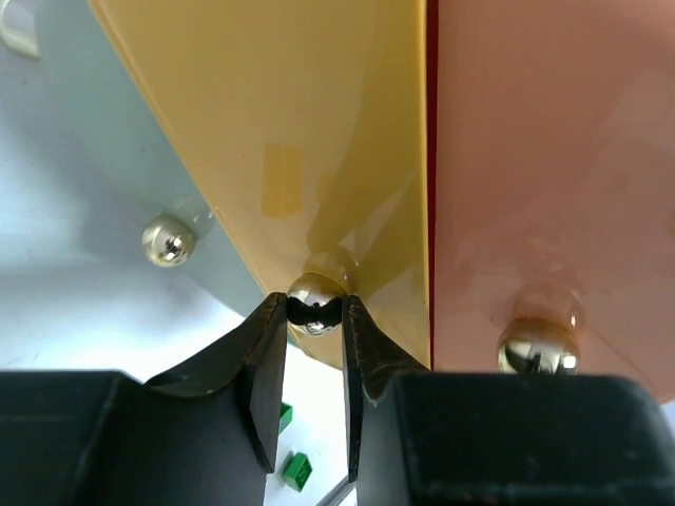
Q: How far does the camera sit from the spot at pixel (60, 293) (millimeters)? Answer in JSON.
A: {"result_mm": 207}
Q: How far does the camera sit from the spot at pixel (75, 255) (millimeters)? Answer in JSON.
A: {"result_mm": 208}
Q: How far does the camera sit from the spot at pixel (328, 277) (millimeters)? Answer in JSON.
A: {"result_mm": 135}
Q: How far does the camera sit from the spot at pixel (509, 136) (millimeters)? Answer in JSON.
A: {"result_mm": 76}
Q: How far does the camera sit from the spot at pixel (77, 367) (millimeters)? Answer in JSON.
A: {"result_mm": 225}
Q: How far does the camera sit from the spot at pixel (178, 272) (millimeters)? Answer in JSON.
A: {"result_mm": 273}
